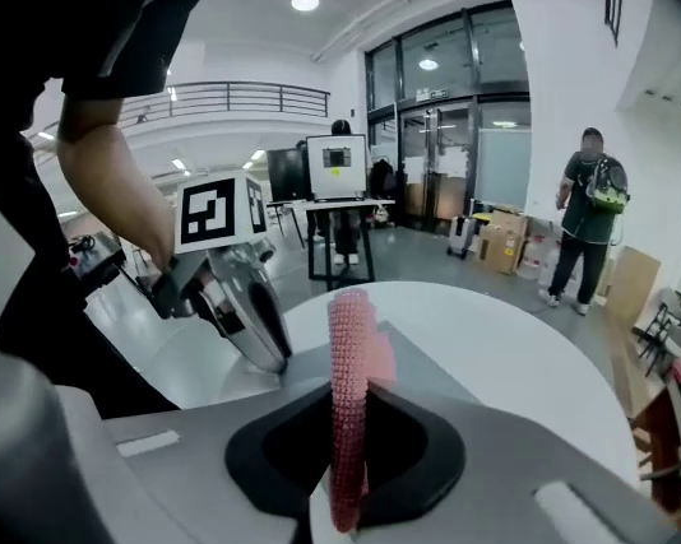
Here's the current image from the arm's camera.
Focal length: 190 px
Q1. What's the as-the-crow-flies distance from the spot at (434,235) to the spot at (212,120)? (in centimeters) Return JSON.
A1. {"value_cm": 541.1}

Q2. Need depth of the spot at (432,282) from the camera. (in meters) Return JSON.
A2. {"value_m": 1.917}

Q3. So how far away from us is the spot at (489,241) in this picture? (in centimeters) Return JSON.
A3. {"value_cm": 205.7}

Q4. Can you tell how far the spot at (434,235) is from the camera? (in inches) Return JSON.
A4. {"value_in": 143.4}

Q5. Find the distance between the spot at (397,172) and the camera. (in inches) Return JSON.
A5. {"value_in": 158.5}

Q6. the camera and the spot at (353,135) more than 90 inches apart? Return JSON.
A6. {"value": false}

